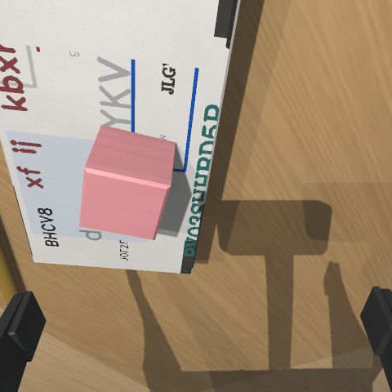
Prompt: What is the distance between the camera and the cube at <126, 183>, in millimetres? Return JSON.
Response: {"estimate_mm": 106}

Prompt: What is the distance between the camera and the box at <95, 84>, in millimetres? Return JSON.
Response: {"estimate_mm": 112}

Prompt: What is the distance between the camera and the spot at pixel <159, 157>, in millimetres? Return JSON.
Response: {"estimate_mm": 115}

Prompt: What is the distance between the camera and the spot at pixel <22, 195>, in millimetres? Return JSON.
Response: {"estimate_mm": 142}

